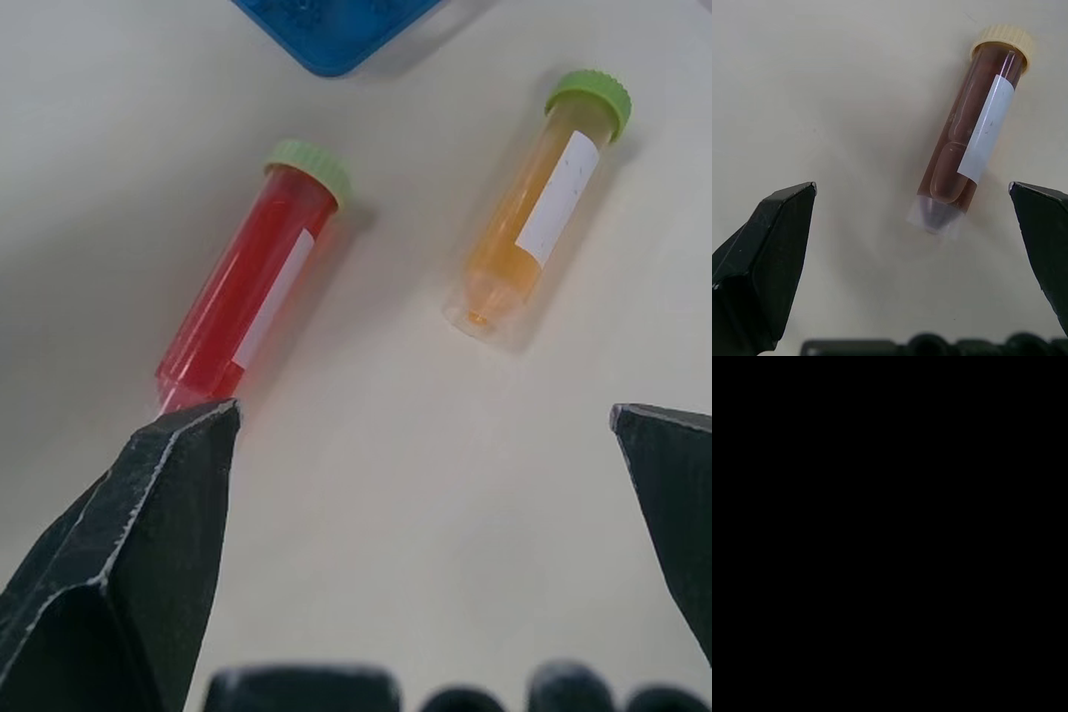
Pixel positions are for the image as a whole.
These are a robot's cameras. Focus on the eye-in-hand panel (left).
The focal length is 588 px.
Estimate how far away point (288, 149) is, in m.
0.235
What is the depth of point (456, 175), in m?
0.267
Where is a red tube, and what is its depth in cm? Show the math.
Location: (245, 297)
Opposite edges: (217, 268), (282, 303)
Size in pixels = sqrt((282 - 217)**2 + (303 - 268)**2) = 74 px
True size ~ 2.8 cm
Distance = focal length * true size / size in pixels = 588 * 2.8 / 74 = 22.2 cm
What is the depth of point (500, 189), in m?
0.268
